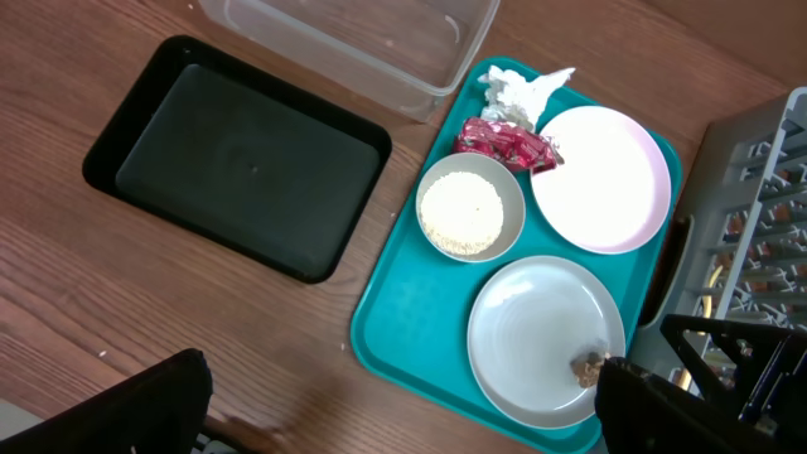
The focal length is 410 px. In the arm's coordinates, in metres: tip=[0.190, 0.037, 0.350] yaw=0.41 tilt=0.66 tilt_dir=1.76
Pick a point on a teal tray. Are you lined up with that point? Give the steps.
Teal tray: pixel (412, 310)
Where the gripper would land, going straight down: (347, 319)
Gap right in the image ≈ 0.072 m
Gap up in the image ≈ 0.010 m
Image right, in the arm's axes = (cos(yaw), sin(yaw)) = (cos(0.41), sin(0.41)) = (0.917, 0.399)
Image up, in the arm's axes = (-sin(yaw), cos(yaw)) = (-0.399, 0.917)
Move = gap right × image right + gap up × image up = 0.072 × (0.917, 0.399) + 0.010 × (-0.399, 0.917) = (0.062, 0.038) m
New position = tip + move = (0.190, 0.037) + (0.062, 0.038) = (0.252, 0.075) m
Length of the move = √(0.062² + 0.038²) = 0.073 m
Lined up (within 0.02 m)? 0.073 ≥ 0.02, so no
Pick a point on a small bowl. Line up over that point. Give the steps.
Small bowl: pixel (472, 163)
Where the gripper would land, going straight down: (347, 319)
Gap right in the image ≈ 0.130 m
Gap up in the image ≈ 0.172 m
Image right, in the arm's axes = (cos(yaw), sin(yaw)) = (cos(0.41), sin(0.41)) = (0.917, 0.399)
Image up, in the arm's axes = (-sin(yaw), cos(yaw)) = (-0.399, 0.917)
Move = gap right × image right + gap up × image up = 0.130 × (0.917, 0.399) + 0.172 × (-0.399, 0.917) = (0.051, 0.210) m
New position = tip + move = (0.190, 0.037) + (0.051, 0.210) = (0.241, 0.247) m
Length of the move = √(0.051² + 0.210²) = 0.216 m
Lined up before moving (within 0.02 m)? 0.216 ≥ 0.02, so no
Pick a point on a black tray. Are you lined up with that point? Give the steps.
Black tray: pixel (225, 150)
Where the gripper would land, going straight down: (347, 319)
Gap right in the image ≈ -0.143 m
Gap up in the image ≈ 0.183 m
Image right, in the arm's axes = (cos(yaw), sin(yaw)) = (cos(0.41), sin(0.41)) = (0.917, 0.399)
Image up, in the arm's axes = (-sin(yaw), cos(yaw)) = (-0.399, 0.917)
Move = gap right × image right + gap up × image up = -0.143 × (0.917, 0.399) + 0.183 × (-0.399, 0.917) = (-0.204, 0.111) m
New position = tip + move = (0.190, 0.037) + (-0.204, 0.111) = (-0.014, 0.148) m
Length of the move = √((-0.204)² + 0.111²) = 0.232 m
Lined up (within 0.02 m)? 0.232 ≥ 0.02, so no
